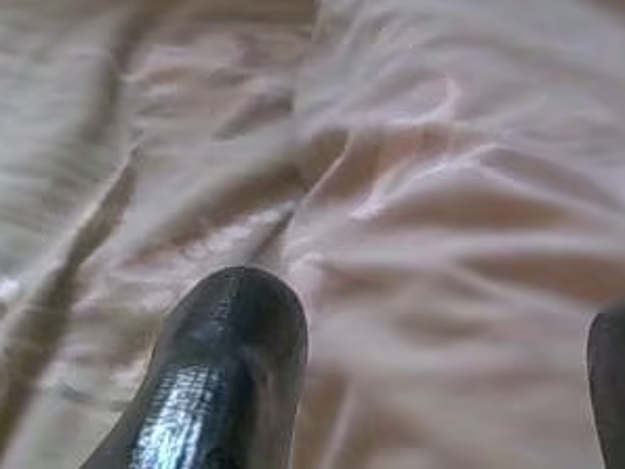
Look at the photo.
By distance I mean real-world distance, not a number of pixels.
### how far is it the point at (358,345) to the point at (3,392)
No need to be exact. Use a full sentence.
The real-world distance between the point at (358,345) and the point at (3,392) is approximately 16cm.

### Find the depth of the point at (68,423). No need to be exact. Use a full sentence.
Seen from the camera, the point at (68,423) lies at a depth of 34cm.

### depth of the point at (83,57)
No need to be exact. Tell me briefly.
The point at (83,57) sits 51cm from the camera.

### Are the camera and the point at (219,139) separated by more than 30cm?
Yes.

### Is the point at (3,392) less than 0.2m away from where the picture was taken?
No.

